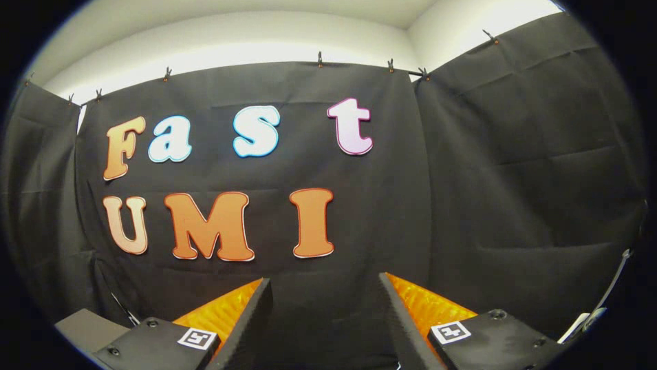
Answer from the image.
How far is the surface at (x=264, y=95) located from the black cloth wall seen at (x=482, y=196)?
about 1137 millimetres

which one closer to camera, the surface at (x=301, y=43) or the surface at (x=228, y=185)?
the surface at (x=228, y=185)

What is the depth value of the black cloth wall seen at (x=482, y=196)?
about 840 millimetres

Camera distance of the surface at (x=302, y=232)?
about 905 millimetres

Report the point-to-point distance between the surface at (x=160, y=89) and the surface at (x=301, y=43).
about 924 millimetres

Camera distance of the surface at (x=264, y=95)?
about 912 millimetres

